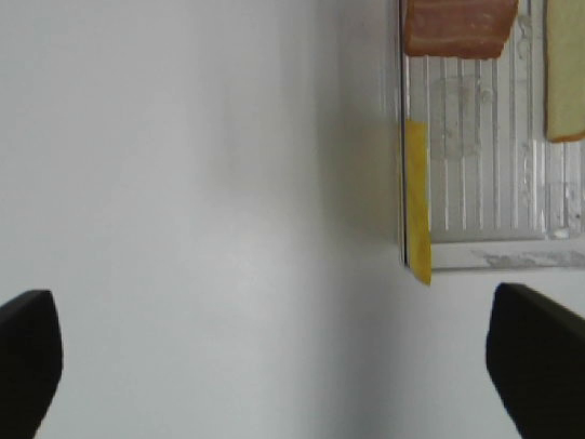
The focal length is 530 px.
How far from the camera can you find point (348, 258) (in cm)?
35.6

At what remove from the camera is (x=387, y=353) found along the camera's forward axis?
36.5 centimetres

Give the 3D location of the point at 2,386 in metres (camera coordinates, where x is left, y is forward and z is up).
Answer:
(0.052, 0.097, -0.030)

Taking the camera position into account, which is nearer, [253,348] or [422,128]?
[422,128]

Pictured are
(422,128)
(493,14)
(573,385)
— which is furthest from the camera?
(493,14)

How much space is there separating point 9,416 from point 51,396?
0.017 m

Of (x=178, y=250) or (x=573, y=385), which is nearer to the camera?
(x=573, y=385)

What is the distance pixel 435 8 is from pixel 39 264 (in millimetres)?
302

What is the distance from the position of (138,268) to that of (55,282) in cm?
5.6

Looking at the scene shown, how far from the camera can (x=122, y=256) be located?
1.154ft

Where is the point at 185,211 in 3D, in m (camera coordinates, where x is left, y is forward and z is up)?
(0.070, 0.349, 0.005)

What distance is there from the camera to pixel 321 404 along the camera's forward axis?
0.369 m

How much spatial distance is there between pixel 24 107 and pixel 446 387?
1.088ft

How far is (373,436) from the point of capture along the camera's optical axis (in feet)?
1.222

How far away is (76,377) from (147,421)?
5.6 cm

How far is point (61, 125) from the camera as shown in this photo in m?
0.339

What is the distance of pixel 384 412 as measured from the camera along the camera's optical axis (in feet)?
1.216

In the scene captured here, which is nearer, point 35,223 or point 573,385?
point 573,385

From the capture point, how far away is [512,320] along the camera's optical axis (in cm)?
11.4

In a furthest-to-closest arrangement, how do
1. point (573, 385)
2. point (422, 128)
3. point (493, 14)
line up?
1. point (493, 14)
2. point (422, 128)
3. point (573, 385)

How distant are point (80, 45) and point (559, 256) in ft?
1.110

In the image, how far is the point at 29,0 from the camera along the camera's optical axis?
328mm

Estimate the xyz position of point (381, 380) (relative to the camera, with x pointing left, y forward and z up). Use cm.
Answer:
(-5.9, 36.8, -10.6)
